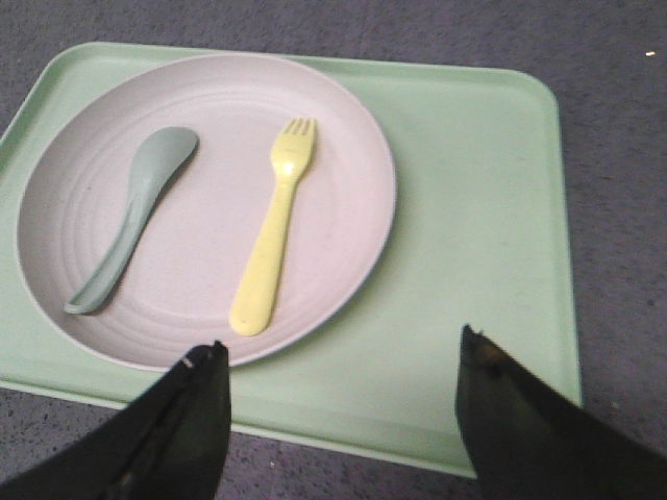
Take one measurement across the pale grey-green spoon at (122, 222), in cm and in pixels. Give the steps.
Physical size ≈ 13.8 cm
Endpoints: (70, 312), (179, 127)
Size in pixels = √((179 - 70)² + (312 - 127)²) = 215 px
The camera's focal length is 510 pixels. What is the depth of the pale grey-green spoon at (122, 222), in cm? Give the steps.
Distance from the camera = focal length · physical size / size in pixels = 510 · 13.8 / 215 = 32.7 cm
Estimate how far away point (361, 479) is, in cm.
24.9
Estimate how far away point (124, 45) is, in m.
0.40
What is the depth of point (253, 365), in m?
0.28
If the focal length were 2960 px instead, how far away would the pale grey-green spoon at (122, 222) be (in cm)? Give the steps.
Distance from the camera = focal length · physical size / size in pixels = 2960 · 13.8 / 215 = 190.0 cm
